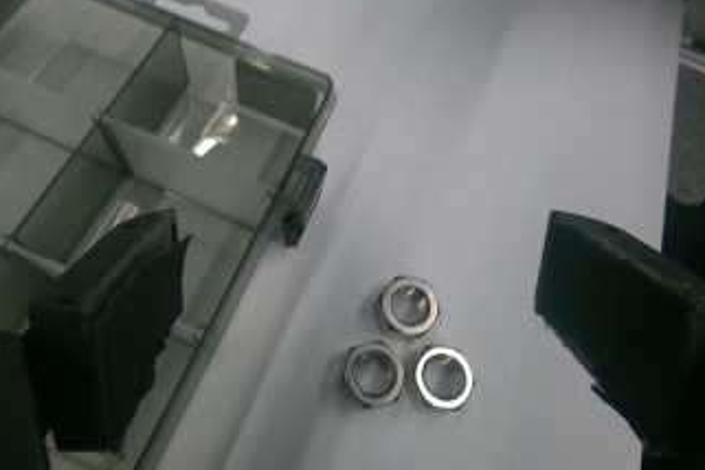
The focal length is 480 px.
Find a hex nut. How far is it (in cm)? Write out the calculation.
Position in the image: (374, 352)
Edge pixels: (365, 343), (381, 405)
Span in the image = sqrt((381 - 365)**2 + (405 - 343)**2) = 64 px
Actual span ~ 2.0 cm
Depth = focal length * actual span / span in the image = 480 * 2.0 / 64 = 15.0 cm
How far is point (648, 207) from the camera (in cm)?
20.9
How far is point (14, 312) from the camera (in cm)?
14.9
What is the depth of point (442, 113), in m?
0.217
